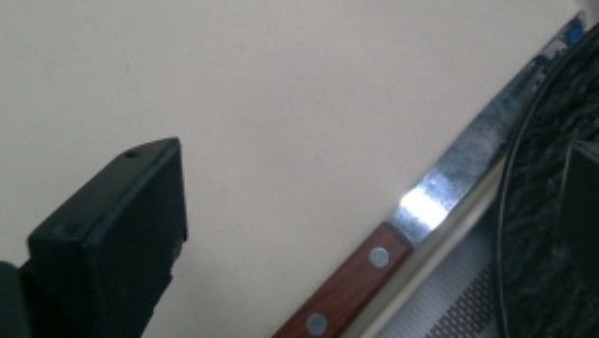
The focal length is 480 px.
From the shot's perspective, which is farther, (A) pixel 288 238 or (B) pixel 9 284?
(A) pixel 288 238

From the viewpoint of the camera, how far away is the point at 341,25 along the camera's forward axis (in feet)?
0.597

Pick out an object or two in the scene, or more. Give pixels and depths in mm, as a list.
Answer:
- knife (389, 257): 145 mm

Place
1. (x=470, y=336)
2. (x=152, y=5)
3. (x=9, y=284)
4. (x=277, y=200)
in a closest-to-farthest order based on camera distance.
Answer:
(x=9, y=284), (x=470, y=336), (x=277, y=200), (x=152, y=5)

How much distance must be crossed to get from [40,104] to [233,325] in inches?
4.64

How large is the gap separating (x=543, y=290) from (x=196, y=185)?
116 millimetres

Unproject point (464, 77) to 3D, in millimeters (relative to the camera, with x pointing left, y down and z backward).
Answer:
(-60, -33, -168)

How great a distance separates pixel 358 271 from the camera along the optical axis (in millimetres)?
146

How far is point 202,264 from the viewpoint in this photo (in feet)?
0.545

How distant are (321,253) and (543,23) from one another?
0.384 feet

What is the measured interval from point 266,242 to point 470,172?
72 millimetres

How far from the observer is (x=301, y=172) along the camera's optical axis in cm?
16.9

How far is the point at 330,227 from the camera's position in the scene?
0.162m

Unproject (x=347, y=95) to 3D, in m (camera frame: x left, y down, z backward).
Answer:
(-0.018, -0.027, -0.174)

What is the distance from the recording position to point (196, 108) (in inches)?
7.18

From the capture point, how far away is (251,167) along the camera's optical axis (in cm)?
17.2

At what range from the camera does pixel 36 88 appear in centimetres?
19.7
